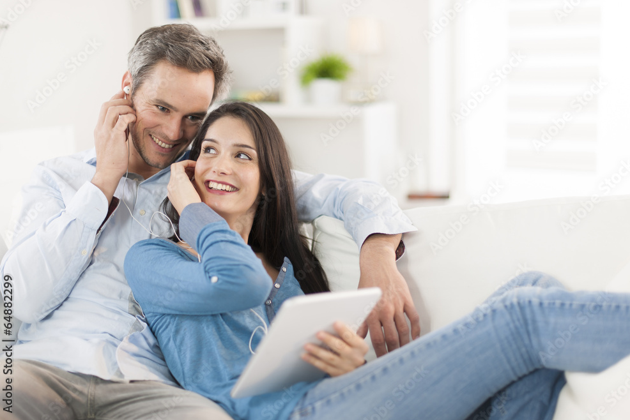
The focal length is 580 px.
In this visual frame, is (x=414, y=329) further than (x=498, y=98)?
No

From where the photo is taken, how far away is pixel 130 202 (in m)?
1.53

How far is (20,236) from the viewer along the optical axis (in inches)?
53.7

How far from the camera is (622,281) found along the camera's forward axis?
4.04ft

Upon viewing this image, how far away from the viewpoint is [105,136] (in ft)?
4.76

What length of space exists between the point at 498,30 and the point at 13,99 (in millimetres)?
2918

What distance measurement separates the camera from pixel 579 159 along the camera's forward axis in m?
3.53

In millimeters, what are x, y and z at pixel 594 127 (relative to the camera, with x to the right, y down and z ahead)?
(1670, -494, 3443)

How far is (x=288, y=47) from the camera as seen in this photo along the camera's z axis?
369 cm

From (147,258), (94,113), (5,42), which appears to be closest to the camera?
(147,258)

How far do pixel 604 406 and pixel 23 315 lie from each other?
123 centimetres

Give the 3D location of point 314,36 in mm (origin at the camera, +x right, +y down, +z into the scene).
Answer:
(-2, -1166, 3867)

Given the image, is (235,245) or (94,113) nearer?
(235,245)

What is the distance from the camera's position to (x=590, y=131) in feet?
11.4

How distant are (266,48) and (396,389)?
3.43 meters

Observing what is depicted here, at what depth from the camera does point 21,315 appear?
4.37 ft

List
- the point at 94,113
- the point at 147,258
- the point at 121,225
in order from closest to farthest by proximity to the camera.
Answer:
the point at 147,258, the point at 121,225, the point at 94,113

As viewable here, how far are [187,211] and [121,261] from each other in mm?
290

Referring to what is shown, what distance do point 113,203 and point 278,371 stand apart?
2.22 ft

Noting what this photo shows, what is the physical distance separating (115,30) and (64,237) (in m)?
2.92

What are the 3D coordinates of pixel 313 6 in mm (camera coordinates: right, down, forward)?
(-11, -1395, 3943)

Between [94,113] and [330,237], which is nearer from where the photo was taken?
[330,237]

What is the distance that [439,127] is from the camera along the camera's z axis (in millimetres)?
3801
